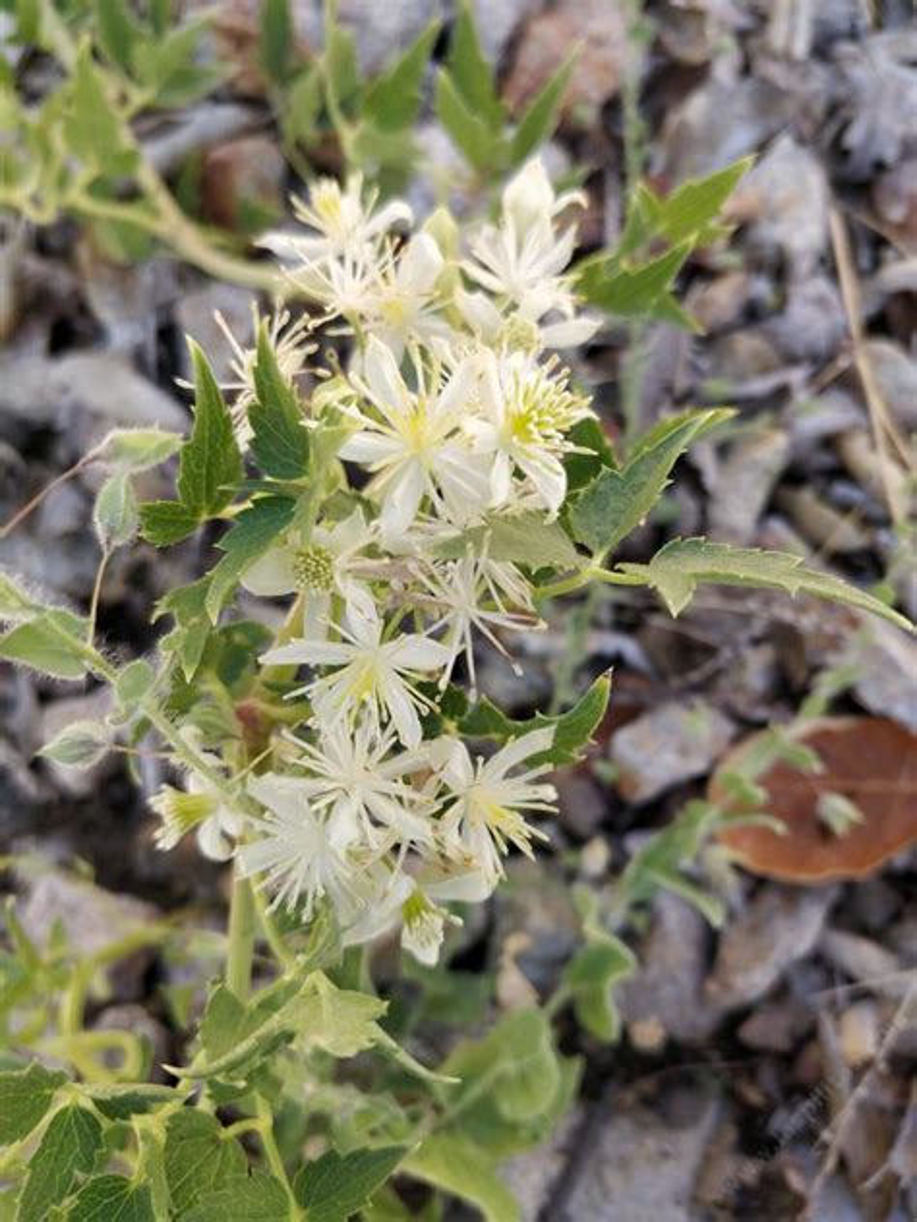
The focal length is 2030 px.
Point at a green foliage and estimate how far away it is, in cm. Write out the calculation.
Position in the image: (635, 482)
Endpoints: (579, 540), (709, 410)
Span in pixels = sqrt((709 - 579)**2 + (540 - 410)**2) = 184 px
Real span ~ 2.1 cm
Depth = focal length * real span / span in pixels = 2030 * 2.1 / 184 = 23.2 cm
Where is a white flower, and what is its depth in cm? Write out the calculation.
Position in the image: (418, 441)
Endpoints: (374, 337), (438, 513)
Span in pixels = sqrt((438 - 374)**2 + (513 - 337)**2) = 187 px
Real span ~ 2.2 cm
Depth = focal length * real span / span in pixels = 2030 * 2.2 / 187 = 23.9 cm
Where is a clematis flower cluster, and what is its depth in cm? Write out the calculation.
Position in the image: (405, 555)
Endpoints: (353, 938), (451, 219)
Span in pixels = sqrt((451 - 353)**2 + (938 - 219)**2) = 726 px
Real span ~ 8.9 cm
Depth = focal length * real span / span in pixels = 2030 * 8.9 / 726 = 24.9 cm
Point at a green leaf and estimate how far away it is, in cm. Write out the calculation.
Position in the image: (207, 447)
Endpoints: (192, 341), (209, 515)
Span in pixels = sqrt((209 - 192)**2 + (515 - 341)**2) = 175 px
Real span ~ 2.0 cm
Depth = focal length * real span / span in pixels = 2030 * 2.0 / 175 = 23.2 cm
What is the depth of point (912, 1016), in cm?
35.2
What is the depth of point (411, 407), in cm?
24.1
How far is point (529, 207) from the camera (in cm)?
28.1
